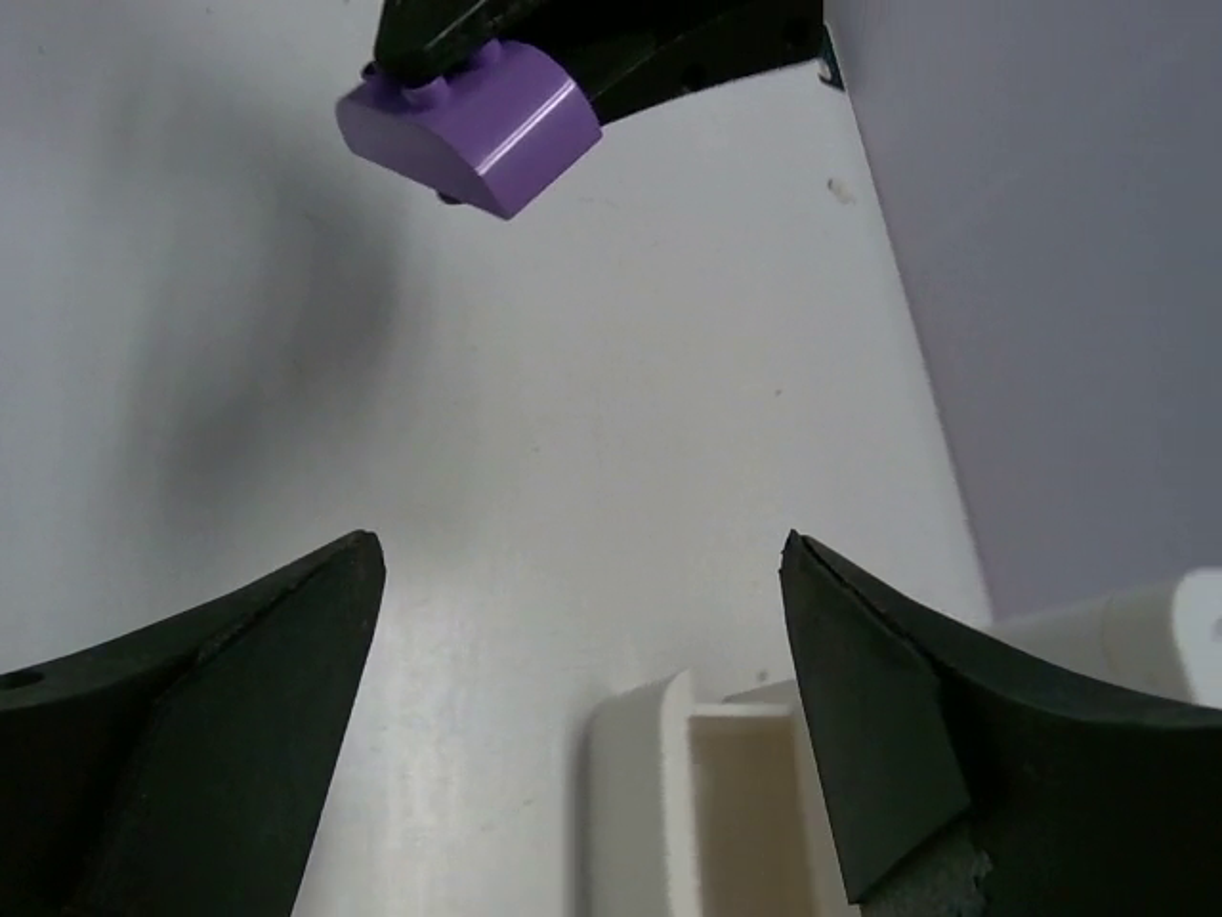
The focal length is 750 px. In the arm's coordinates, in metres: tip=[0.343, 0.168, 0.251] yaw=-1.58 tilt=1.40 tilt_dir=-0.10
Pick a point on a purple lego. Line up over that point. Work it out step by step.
Purple lego: pixel (478, 125)
Spot straight below the gripper: (343, 722)
Gap right in the picture ≈ -0.037 m (as if seen from straight overhead; perspective puts the point's pixel right of the landing spot)
Gap up in the picture ≈ 0.082 m
Picture right, in the arm's axes = (cos(yaw), sin(yaw)) = (cos(-1.58), sin(-1.58)) = (-0.009, -1.000)
Picture up, in the arm's axes = (-sin(yaw), cos(yaw)) = (1.000, -0.009)
Move = gap right * picture right + gap up * picture up = -0.037 * (-0.009, -1.000) + 0.082 * (1.000, -0.009) = (0.082, 0.036) m
Goal = tip + move = (0.343, 0.168) + (0.082, 0.036) = (0.425, 0.204) m
Length of the move = sqrt(0.082^2 + 0.036^2) = 0.090 m
Lined up before the move (within 0.02 m)? 0.090 >= 0.02, so no
